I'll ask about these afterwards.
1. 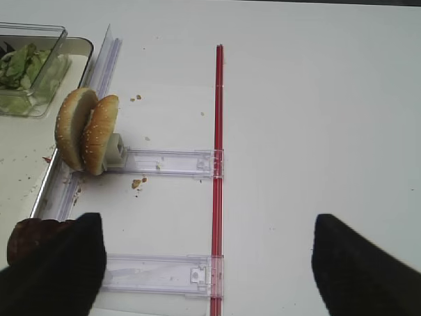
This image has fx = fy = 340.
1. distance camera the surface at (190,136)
The depth is 43.7 cm.
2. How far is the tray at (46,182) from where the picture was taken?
Close to 37.2 cm.
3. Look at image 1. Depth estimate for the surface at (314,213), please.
I'd say 38.0 cm.
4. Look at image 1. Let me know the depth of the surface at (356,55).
Looks like 54.4 cm.
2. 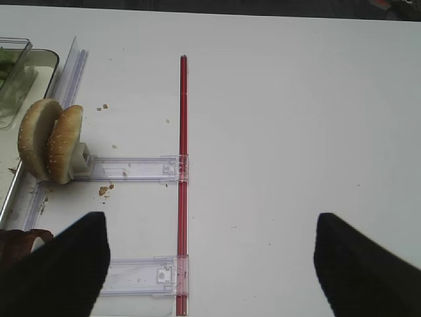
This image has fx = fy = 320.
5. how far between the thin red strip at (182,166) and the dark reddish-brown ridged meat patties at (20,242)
19.4 cm or so.
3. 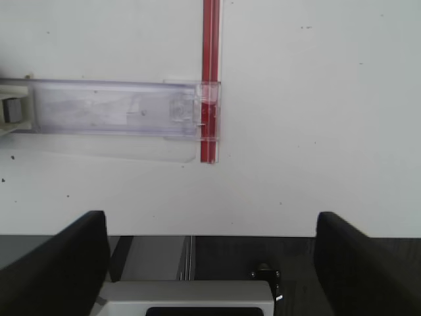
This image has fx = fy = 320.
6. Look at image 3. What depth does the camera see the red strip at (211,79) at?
The camera is 20.7 cm from the red strip at (211,79).
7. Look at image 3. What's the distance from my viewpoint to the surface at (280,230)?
Approximately 23.9 cm.
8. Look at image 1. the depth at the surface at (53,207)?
About 37.2 cm.
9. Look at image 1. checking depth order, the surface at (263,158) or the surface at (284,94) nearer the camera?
The surface at (263,158) is closest.
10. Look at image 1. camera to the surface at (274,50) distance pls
That's 54.6 cm.
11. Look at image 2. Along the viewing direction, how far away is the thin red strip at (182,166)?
Roughly 41.5 cm from the viewpoint.
